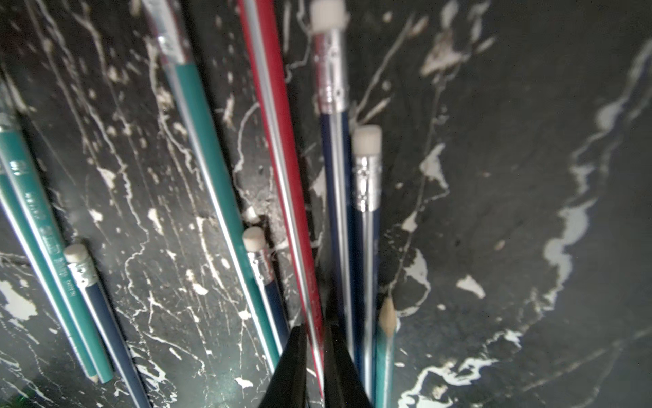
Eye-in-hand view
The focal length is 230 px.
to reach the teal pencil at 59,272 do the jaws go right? No
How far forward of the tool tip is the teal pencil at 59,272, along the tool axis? 0.7 inches
